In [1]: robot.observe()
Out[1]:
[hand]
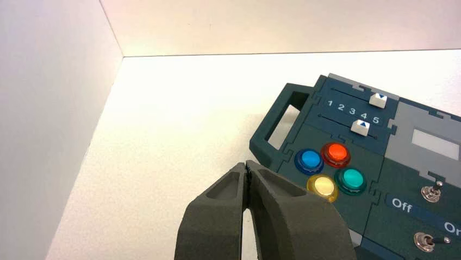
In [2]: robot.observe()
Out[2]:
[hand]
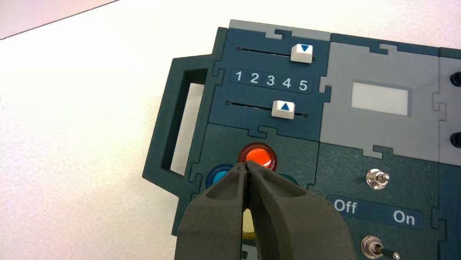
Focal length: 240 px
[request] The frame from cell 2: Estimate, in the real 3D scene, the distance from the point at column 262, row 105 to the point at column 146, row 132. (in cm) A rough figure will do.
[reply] 17 centimetres
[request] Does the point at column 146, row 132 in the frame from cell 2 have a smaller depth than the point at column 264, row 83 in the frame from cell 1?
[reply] Yes
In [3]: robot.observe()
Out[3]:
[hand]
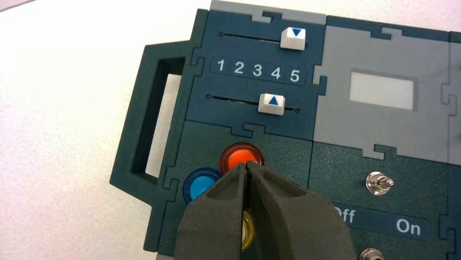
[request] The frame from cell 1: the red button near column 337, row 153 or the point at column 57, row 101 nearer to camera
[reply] The red button near column 337, row 153
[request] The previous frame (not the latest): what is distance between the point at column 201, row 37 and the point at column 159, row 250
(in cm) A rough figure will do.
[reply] 28 centimetres
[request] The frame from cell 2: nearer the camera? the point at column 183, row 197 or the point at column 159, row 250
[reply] The point at column 183, row 197
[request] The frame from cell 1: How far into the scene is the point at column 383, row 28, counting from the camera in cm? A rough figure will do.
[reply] 47 centimetres
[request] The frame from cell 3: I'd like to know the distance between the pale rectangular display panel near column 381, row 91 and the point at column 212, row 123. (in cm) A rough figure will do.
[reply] 14 centimetres
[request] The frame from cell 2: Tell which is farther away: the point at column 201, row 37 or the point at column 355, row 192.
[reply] The point at column 201, row 37
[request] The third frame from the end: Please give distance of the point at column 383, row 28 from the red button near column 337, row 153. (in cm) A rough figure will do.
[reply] 36 centimetres
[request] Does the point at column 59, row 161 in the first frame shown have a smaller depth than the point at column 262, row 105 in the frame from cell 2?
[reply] No
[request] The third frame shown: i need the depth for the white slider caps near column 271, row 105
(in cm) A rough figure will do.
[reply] 17 centimetres
